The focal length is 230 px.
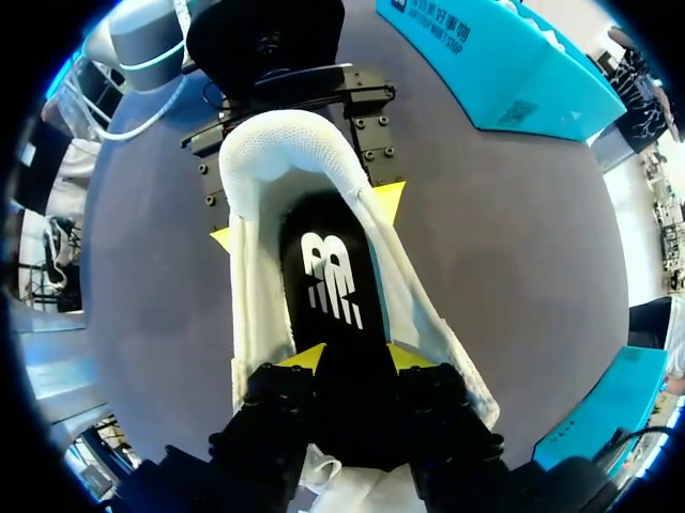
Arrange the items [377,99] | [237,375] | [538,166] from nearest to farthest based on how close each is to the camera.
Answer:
[237,375], [377,99], [538,166]

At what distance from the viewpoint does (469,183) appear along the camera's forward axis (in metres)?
0.181

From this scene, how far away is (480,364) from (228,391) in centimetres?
22.6

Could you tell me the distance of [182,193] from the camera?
6.72 inches

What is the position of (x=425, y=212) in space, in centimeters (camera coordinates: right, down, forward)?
(5.6, -4.2, 17.6)

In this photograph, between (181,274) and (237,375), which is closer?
(237,375)

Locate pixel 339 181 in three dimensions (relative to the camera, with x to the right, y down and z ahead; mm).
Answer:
(-6, -29, 75)

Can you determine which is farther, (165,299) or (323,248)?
(165,299)

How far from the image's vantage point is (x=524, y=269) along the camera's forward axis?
17.5 cm

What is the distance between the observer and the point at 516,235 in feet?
0.583

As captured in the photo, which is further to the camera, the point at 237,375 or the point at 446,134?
the point at 446,134

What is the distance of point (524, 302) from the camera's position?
17.1 centimetres

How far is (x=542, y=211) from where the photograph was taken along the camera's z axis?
0.599 feet

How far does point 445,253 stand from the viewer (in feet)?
0.567

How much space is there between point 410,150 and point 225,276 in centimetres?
19.5

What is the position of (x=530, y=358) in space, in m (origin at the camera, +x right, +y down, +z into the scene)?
(0.178, 0.099, 0.165)

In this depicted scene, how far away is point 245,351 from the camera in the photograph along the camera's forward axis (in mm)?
80

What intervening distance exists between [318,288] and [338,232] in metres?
0.032

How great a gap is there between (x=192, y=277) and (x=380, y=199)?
17.4 cm

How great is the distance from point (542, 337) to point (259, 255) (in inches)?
10.31

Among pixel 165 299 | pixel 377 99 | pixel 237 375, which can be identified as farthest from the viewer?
pixel 165 299

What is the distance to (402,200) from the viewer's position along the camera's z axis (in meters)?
0.177

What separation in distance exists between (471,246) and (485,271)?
0.085 ft
